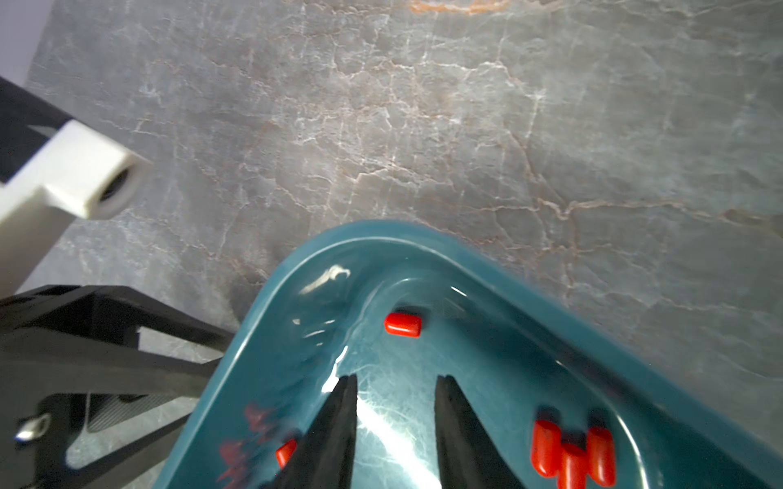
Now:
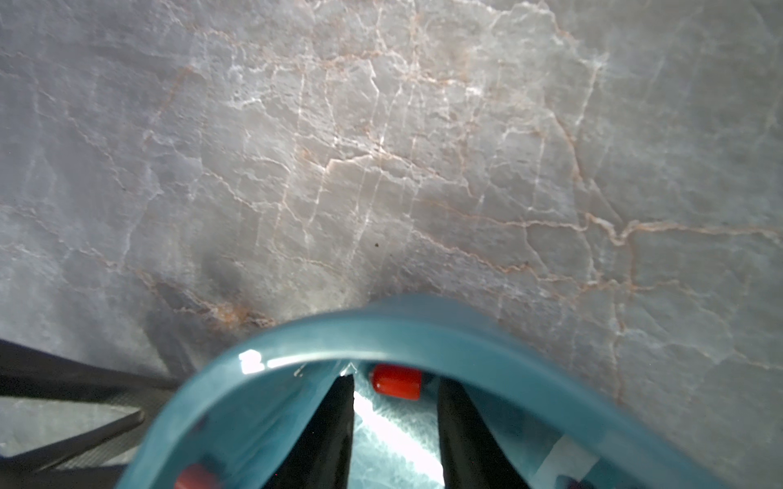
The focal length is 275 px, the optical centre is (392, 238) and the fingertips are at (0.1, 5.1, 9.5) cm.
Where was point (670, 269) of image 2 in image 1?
[604, 235]
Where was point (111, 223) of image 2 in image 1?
[214, 226]
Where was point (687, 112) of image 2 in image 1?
[605, 123]
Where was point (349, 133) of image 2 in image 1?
[371, 155]
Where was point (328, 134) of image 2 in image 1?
[358, 157]
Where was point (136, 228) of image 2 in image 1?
[230, 228]
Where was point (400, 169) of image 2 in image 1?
[406, 177]
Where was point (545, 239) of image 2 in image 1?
[509, 219]
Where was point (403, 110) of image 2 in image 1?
[407, 137]
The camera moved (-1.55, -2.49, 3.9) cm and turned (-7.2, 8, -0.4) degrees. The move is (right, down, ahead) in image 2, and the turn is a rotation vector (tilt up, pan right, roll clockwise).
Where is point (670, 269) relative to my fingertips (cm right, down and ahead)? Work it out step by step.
Same point in image 1: (604, 235)
Lens distortion: small
Corrected for the turn = (604, 235) rotated by (7.2, -8, 0.4) degrees = (550, 203)
Disparity in x = 550 − 670 = -120 px
Pixels from centre = 550 − 392 = 158 px
Depth = (focal length × move right − pixels from centre × move ahead) / disparity = (275 × (-1.55) − 158 × 3.9) / (-120) = (-426.25 − 616.2) / (-120) = -1042.45 / (-120) = 8.7 cm
Right of the camera = (x − centre x) × depth / focal length = (670 − 392) × 8.7 / 275 = 8.8 cm
Down from the camera = (y − centre y) × depth / focal length = (269 − 238) × 8.7 / 275 = 1.0 cm
From the fingertips = (right, down, depth) − fingertips = (8.8, 1.0, 8.7) − (0.1, 5.1, 9.5) = (8.7, -4.1, -0.8) cm
Between the fingers? no
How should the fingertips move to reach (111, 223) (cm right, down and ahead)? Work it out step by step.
Same point in image 1: (214, 226)
Lens distortion: small
Corrected for the turn = (214, 226) rotated by (7.2, -8, 0.4) degrees = (151, 186)
Disparity in x = 151 − 111 = 40 px
Pixels from centre = 151 − 392 = -241 px
Depth = (focal length × move right − pixels from centre × move ahead) / disparity = (275 × (-1.55) − (-241) × 3.9) / 40 = (-426.25 − (-939.9)) / 40 = 513.65 / 40 = 12.8 cm
Right of the camera = (x − centre x) × depth / focal length = (111 − 392) × 12.8 / 275 = -13.1 cm
Down from the camera = (y − centre y) × depth / focal length = (223 − 238) × 12.8 / 275 = -0.7 cm
From the fingertips = (right, down, depth) − fingertips = (-13.1, -0.7, 12.8) − (0.1, 5.1, 9.5) = (-13.2, -5.8, 3.3) cm
Between the fingers? no
